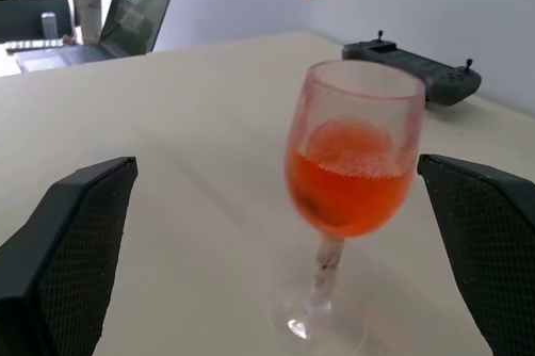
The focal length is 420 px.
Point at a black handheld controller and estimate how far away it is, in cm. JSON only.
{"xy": [449, 84], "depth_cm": 55.1}
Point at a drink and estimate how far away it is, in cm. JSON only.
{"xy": [350, 183], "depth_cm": 19.8}
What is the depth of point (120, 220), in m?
0.092
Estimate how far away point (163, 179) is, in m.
0.420
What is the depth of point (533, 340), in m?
0.065
